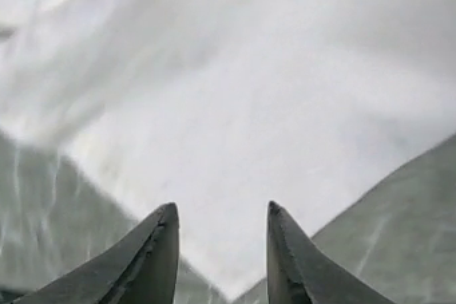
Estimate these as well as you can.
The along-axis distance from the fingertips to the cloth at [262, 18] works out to 10.2 cm.
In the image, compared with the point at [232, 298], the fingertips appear higher.
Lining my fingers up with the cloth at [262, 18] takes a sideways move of 1.4 cm right.
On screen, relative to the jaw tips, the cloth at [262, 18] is higher.
